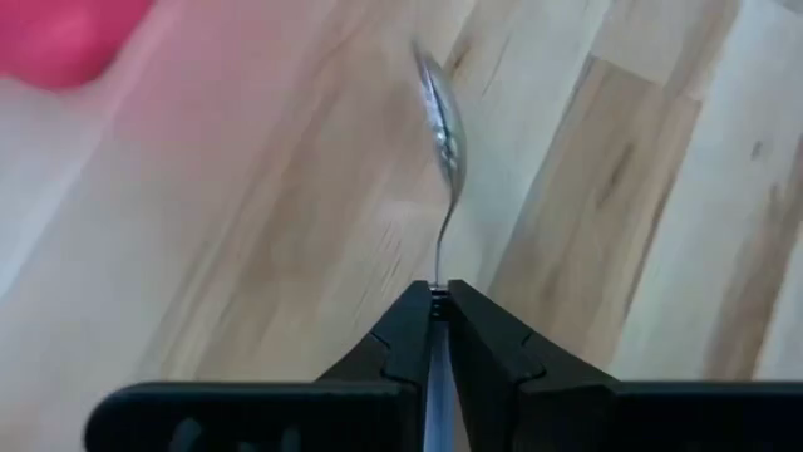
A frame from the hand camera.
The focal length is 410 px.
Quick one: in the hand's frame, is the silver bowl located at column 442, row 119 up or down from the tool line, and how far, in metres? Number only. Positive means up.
0.043

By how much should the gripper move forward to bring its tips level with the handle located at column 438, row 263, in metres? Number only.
0.022

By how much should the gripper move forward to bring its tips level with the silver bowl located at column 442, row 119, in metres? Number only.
0.045

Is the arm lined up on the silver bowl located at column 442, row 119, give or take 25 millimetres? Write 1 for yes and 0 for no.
0

